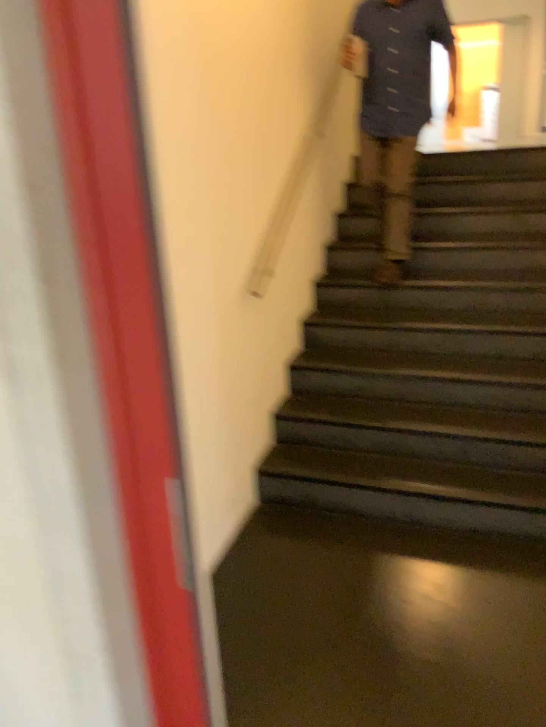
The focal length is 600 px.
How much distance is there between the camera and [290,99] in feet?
9.52

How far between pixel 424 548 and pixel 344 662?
687 millimetres

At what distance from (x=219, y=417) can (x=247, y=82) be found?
1342 millimetres

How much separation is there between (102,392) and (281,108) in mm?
2299

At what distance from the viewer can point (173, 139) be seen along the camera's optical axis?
1859mm

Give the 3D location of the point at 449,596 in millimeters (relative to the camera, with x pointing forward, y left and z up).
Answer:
(2195, -648, -880)

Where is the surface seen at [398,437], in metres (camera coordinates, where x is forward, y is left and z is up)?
(2.85, -0.60, -0.39)

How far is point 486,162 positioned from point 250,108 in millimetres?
2148

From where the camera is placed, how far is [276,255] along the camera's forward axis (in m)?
2.86

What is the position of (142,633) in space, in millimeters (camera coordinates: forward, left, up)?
(999, 215, -462)

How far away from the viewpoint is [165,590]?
102cm

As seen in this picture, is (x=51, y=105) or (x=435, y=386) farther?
(x=435, y=386)

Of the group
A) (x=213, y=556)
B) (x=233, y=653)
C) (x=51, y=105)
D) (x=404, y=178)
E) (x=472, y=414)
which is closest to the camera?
(x=51, y=105)

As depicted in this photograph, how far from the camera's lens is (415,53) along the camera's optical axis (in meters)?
3.09

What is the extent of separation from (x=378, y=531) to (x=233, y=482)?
665 mm

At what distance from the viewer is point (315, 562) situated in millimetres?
2422

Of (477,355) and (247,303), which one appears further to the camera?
(477,355)

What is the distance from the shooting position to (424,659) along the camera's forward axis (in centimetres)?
193

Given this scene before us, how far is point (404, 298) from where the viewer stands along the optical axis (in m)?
3.44

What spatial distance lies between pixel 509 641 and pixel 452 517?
0.62 meters

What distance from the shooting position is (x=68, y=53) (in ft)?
2.45

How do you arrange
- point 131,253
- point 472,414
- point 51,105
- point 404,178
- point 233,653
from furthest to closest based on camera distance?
point 404,178 → point 472,414 → point 233,653 → point 131,253 → point 51,105
